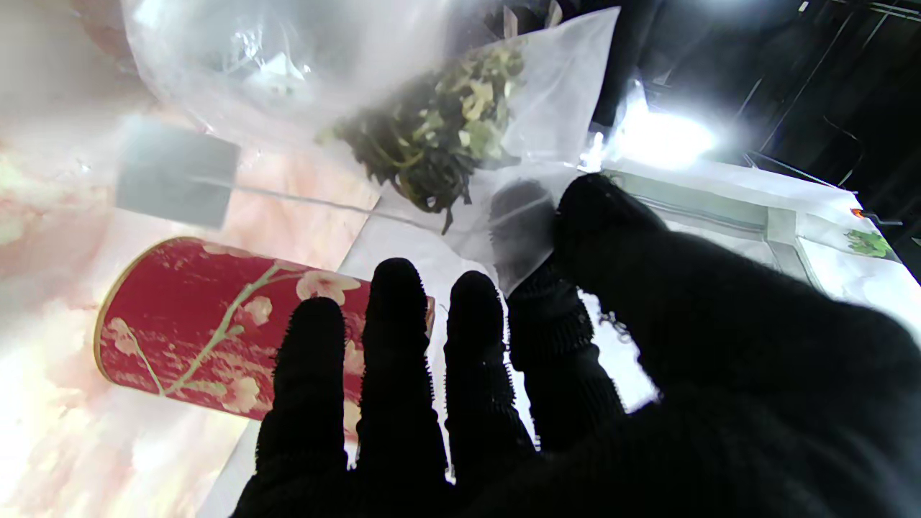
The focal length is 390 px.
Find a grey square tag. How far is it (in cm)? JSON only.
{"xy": [176, 180], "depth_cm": 25.6}
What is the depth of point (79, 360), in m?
0.215
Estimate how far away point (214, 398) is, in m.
0.227
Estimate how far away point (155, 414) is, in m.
0.284
